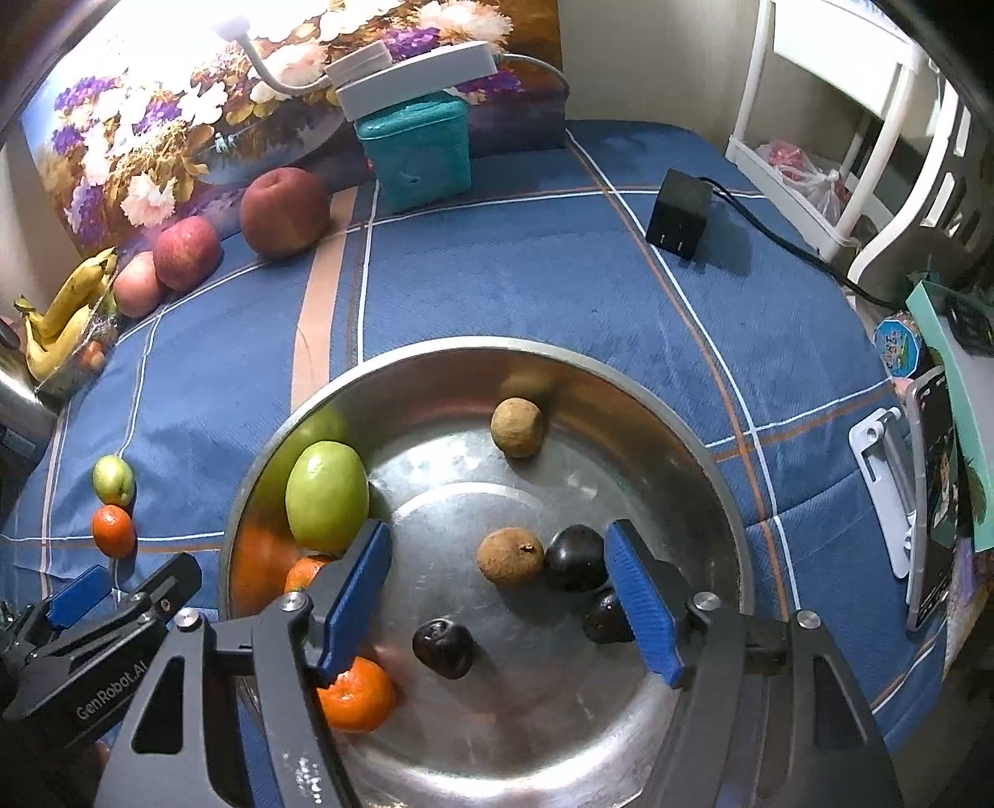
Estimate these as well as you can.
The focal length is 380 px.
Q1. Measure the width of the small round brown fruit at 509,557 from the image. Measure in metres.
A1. 0.027 metres or so.

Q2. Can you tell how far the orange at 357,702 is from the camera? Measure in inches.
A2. It's 4.5 inches away.

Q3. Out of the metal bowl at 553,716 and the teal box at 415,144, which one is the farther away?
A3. The teal box lies farther out.

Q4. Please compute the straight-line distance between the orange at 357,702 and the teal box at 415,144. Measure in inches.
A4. Best guess: 12.8 inches.

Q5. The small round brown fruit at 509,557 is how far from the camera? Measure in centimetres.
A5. I'd estimate 14.1 centimetres.

